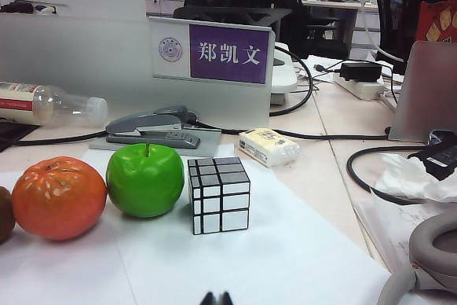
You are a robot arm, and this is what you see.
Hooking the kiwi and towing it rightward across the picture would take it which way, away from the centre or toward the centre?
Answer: Toward the centre
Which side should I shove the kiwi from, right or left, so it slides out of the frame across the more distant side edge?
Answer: Left
